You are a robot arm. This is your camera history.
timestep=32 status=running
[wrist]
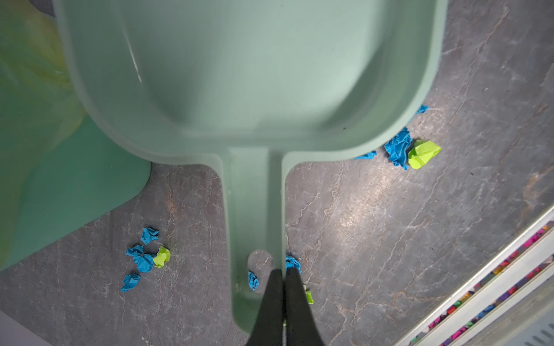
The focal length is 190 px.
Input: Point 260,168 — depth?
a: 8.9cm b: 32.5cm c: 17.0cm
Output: a
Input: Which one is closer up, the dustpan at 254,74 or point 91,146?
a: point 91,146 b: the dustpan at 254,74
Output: b
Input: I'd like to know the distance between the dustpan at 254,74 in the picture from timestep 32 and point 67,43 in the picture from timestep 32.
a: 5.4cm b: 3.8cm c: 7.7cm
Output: c
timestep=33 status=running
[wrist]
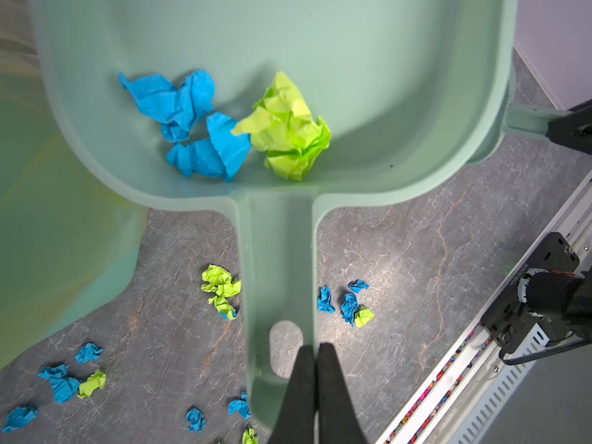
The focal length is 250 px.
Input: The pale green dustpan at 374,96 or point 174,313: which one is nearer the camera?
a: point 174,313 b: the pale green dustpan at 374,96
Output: b
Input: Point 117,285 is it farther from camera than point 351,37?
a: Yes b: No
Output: a
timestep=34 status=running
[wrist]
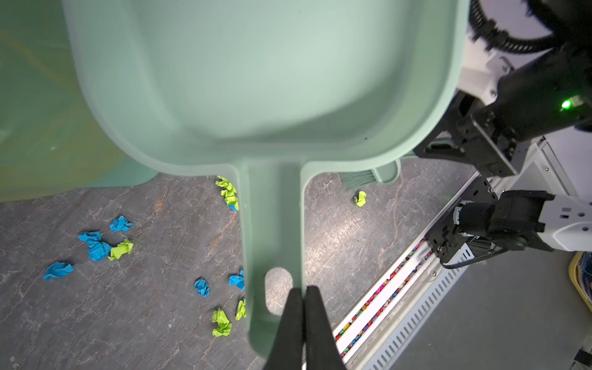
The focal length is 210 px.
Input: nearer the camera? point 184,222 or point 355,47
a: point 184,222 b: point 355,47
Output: b
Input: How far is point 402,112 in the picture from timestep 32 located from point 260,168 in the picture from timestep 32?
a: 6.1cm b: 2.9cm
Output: a
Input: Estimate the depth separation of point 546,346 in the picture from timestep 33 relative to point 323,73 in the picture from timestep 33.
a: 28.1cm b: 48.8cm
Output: a
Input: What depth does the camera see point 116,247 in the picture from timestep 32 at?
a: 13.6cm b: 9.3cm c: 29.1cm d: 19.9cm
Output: c
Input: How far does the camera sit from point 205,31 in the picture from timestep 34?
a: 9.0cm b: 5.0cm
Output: a
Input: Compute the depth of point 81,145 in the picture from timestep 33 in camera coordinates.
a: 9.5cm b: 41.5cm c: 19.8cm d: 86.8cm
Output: a
